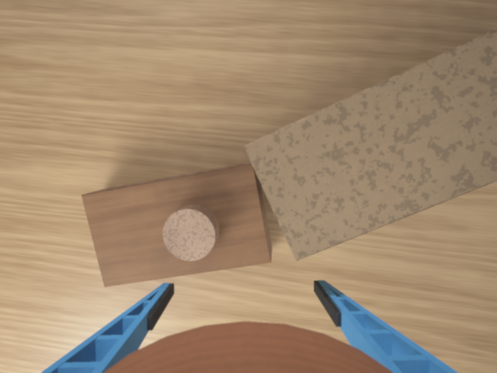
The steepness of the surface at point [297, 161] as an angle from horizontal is 0 degrees.
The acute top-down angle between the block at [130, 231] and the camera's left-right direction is 11 degrees.
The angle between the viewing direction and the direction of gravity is 9 degrees.
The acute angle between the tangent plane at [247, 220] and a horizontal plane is 0 degrees.
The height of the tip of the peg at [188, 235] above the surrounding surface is 0.6 inches.
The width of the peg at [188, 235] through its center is 1.4 inches.
